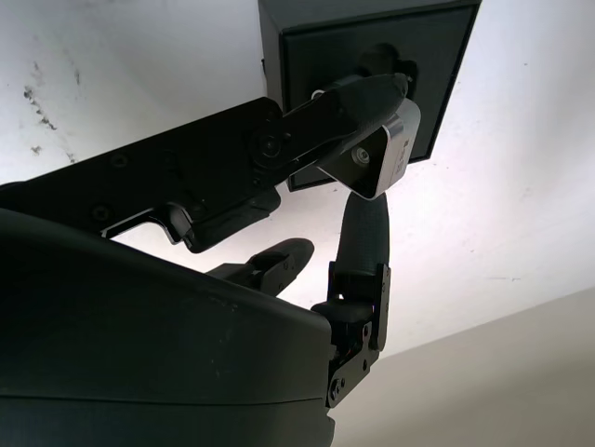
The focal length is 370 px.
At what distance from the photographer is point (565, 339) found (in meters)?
0.947

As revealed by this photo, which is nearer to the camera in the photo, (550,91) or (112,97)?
(112,97)

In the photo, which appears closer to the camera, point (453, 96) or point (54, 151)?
point (54, 151)

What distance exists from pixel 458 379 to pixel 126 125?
0.998 metres

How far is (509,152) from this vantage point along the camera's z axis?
302mm

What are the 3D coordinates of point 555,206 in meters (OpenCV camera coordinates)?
(0.280, -0.020, 0.406)

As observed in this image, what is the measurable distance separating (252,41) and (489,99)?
16.9cm

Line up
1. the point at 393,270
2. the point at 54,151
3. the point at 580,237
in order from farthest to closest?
the point at 580,237, the point at 393,270, the point at 54,151

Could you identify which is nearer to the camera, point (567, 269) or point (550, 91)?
point (550, 91)

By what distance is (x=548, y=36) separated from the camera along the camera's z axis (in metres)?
0.223

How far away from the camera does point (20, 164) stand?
0.183 meters

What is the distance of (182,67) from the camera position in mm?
171

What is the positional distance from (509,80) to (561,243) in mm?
361

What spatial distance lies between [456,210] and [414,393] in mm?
756

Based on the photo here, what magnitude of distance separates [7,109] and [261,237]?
17.3 cm

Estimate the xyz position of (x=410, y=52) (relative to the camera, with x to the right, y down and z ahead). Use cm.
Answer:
(4.6, -7.4, 15.8)

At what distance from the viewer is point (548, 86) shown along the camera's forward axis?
0.840ft

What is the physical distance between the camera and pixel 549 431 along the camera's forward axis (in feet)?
2.776

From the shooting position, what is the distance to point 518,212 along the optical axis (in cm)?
39.0

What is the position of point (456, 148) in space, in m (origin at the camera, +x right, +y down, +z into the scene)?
(0.115, -0.057, 0.276)

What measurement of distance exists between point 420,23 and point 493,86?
0.120 m

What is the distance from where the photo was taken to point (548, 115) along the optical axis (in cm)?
28.0

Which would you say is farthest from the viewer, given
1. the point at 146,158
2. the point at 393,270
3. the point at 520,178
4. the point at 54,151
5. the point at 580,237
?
the point at 580,237
